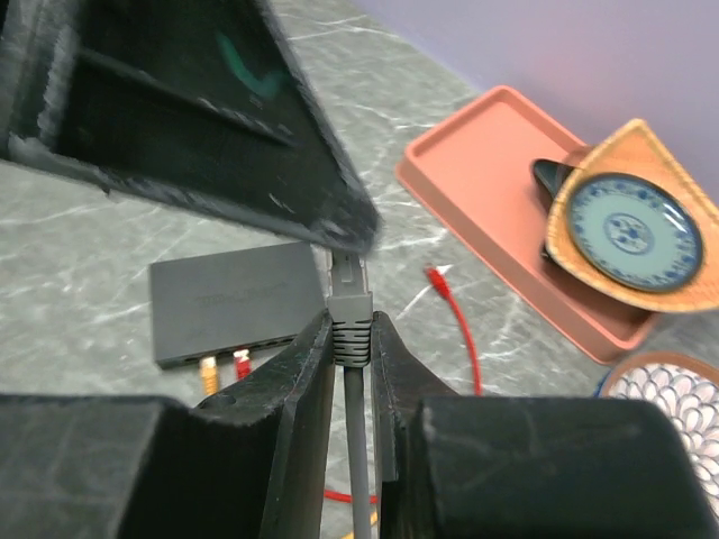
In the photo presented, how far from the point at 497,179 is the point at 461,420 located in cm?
56.3

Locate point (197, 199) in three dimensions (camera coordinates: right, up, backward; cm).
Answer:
(-3.9, 1.5, -9.9)

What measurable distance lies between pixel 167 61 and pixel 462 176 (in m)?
0.49

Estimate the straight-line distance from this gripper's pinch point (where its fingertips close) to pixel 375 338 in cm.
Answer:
3.4

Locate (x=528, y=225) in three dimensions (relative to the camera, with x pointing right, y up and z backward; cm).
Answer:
(19.2, 5.0, -52.9)

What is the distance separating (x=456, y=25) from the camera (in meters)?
0.63

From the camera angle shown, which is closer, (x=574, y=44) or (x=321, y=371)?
(x=321, y=371)

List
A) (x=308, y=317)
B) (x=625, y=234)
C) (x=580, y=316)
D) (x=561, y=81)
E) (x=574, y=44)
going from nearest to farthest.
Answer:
(x=308, y=317), (x=580, y=316), (x=625, y=234), (x=574, y=44), (x=561, y=81)

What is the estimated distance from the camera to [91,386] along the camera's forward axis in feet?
1.26

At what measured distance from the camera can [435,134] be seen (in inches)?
21.74

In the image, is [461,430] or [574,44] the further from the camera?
[574,44]

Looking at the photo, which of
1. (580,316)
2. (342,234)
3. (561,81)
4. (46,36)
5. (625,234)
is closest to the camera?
(46,36)

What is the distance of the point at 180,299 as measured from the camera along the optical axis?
408 millimetres

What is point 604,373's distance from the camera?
467mm

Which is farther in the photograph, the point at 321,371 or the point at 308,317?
the point at 308,317

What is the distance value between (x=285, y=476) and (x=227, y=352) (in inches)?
14.13

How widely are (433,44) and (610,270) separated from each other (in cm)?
43.7

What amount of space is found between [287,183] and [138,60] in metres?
0.04

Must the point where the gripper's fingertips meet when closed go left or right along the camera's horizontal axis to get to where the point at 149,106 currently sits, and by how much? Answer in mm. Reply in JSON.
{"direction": "left", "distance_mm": 42}

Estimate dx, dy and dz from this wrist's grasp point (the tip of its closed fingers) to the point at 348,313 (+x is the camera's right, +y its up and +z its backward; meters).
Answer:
(-0.001, 0.004, 0.012)

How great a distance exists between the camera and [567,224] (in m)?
0.47

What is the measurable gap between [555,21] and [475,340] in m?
0.40

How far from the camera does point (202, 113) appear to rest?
0.10m

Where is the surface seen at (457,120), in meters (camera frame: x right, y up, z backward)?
(0.117, 0.191, -0.576)

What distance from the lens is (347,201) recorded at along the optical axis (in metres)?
0.12

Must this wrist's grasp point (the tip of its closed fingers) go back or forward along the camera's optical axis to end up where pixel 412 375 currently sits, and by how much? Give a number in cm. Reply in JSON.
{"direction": "back", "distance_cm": 5.9}

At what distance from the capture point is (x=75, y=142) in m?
0.09
